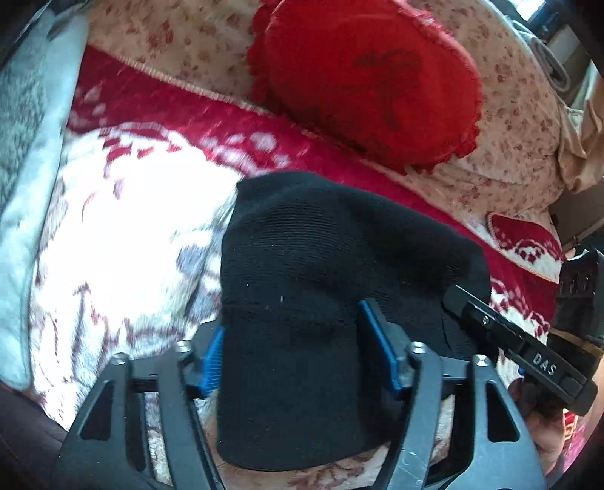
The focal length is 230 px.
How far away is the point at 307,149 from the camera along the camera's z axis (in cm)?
26.2

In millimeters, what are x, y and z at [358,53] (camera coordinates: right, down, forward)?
(79, -258, 222)

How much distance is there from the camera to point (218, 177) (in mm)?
191

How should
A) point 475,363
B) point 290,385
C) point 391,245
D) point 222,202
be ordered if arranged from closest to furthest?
1. point 475,363
2. point 290,385
3. point 391,245
4. point 222,202

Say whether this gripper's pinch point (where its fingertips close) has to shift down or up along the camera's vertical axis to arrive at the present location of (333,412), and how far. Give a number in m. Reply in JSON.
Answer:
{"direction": "down", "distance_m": 0.041}

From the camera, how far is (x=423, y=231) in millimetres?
141

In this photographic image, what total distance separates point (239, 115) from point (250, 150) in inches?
3.20

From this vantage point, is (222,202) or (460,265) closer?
(460,265)

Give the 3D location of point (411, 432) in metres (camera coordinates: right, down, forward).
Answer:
(0.029, 0.048, 0.041)

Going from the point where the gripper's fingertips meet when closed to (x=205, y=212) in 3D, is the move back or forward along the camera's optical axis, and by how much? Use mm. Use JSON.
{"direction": "forward", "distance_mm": 45}

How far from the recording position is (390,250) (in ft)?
0.459

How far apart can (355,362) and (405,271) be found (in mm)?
71

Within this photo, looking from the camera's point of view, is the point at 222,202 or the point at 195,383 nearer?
the point at 195,383

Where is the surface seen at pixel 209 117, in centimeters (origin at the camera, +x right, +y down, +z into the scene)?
(-11.0, -16.1, 23.9)

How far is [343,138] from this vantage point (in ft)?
1.087

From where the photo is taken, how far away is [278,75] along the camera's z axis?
0.265 m

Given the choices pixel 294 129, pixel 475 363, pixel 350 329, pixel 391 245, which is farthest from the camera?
pixel 294 129

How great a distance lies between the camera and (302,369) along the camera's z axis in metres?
0.099

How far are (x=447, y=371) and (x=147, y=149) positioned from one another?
0.289 m

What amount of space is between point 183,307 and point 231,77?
394 mm

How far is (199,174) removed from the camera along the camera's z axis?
0.618 ft

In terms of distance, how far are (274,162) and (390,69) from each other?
0.220 metres

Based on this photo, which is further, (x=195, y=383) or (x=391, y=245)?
(x=391, y=245)

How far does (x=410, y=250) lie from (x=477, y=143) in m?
0.497

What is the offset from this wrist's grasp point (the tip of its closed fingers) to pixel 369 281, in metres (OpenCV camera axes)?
(0.042, -0.015, 0.001)

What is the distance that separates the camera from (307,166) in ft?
0.806

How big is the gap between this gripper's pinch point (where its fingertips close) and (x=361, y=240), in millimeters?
54
